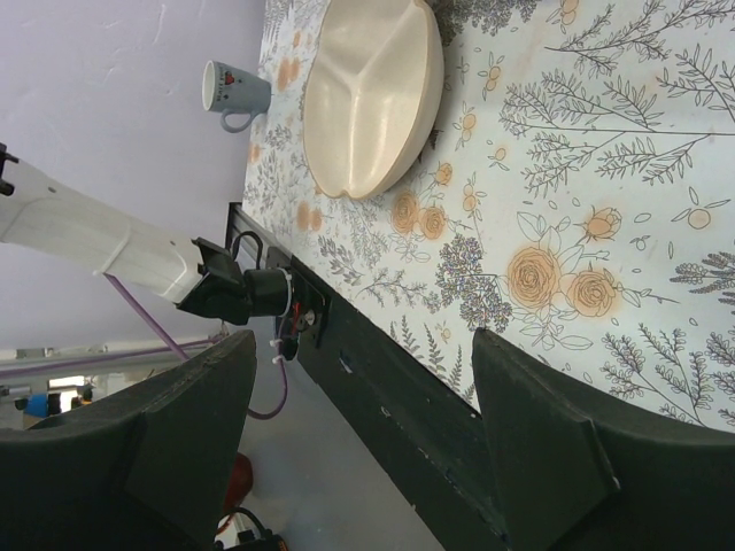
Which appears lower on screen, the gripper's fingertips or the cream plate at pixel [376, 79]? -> The gripper's fingertips are lower in the image.
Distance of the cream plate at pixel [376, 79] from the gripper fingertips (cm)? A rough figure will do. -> Around 30 cm to the cream plate at pixel [376, 79].
